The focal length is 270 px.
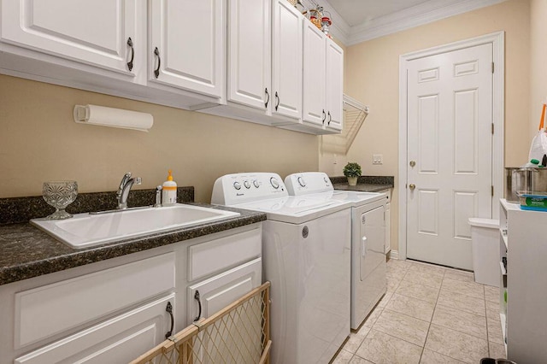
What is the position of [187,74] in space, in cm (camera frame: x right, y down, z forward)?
(-42, -53, 134)

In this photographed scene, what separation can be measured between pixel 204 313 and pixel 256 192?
896 mm

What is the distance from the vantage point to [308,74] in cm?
221

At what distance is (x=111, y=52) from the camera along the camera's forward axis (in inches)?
42.4

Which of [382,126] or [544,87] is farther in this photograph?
[382,126]

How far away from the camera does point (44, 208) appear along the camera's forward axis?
1.15 metres

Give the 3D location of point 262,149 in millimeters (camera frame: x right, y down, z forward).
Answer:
(-90, -270, 2293)

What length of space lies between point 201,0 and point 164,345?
1.53 meters

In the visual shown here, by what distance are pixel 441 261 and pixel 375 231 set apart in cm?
161

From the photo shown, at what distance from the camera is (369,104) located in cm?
354

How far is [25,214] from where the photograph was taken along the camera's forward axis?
1.09 metres

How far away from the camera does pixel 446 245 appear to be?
3.04 meters

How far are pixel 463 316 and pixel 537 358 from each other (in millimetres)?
764

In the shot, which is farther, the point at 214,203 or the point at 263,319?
the point at 214,203

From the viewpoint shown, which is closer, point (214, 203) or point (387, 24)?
point (214, 203)

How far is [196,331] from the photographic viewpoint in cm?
96

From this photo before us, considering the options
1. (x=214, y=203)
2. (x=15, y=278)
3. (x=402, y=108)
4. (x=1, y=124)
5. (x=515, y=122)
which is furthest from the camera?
(x=402, y=108)

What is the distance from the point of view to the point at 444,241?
10.0 feet

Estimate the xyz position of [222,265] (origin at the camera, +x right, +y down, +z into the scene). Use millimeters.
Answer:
(-212, 347, 1134)

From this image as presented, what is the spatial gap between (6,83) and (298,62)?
66.8 inches

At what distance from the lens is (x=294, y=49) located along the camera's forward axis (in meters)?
2.05

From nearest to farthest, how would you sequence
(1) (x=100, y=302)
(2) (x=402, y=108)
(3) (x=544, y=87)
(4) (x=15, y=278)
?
(4) (x=15, y=278) < (1) (x=100, y=302) < (3) (x=544, y=87) < (2) (x=402, y=108)

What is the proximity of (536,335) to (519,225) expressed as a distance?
54cm
